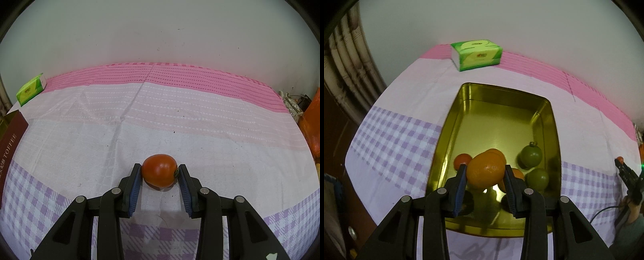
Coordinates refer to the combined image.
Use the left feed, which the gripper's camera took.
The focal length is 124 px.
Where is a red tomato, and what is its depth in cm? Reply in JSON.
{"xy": [159, 170], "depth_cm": 10.3}
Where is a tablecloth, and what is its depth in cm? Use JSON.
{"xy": [139, 124], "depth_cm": 16.9}
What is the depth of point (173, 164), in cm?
10.8
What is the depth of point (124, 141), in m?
0.149
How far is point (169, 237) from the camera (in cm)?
8.4
